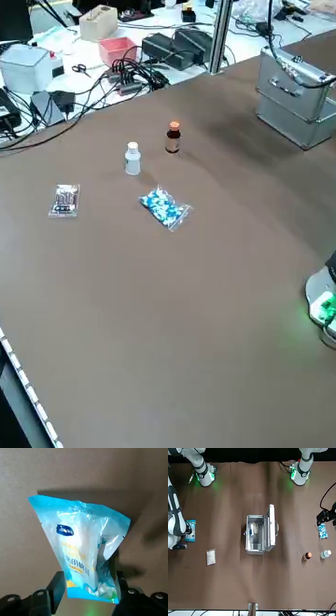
### How far does the hand have to reach forward to get level with the packet at pixel 85,547? Answer in a sentence.
Ignoring sideways offset, the packet at pixel 85,547 is ahead of the fingertips along the gripper's axis by 9 millimeters.

### alignment move for the packet at pixel 85,547? Answer in a sentence.
The sideways and vertical offset from the gripper's axis to the packet at pixel 85,547 is 7 millimeters left and 29 millimeters up.

